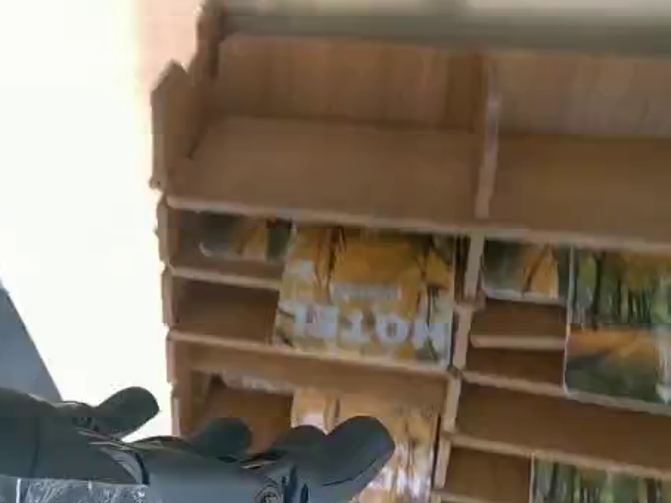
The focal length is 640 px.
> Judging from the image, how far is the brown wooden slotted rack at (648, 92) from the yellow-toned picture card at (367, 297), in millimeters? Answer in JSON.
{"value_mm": 110}
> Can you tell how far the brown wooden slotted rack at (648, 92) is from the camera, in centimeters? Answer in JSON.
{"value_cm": 22.1}
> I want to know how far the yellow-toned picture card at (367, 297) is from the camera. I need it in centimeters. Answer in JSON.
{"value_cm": 20.6}
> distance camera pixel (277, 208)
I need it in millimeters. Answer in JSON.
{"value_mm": 201}
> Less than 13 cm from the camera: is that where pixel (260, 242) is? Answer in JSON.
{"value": false}
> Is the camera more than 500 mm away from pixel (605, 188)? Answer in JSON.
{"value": false}
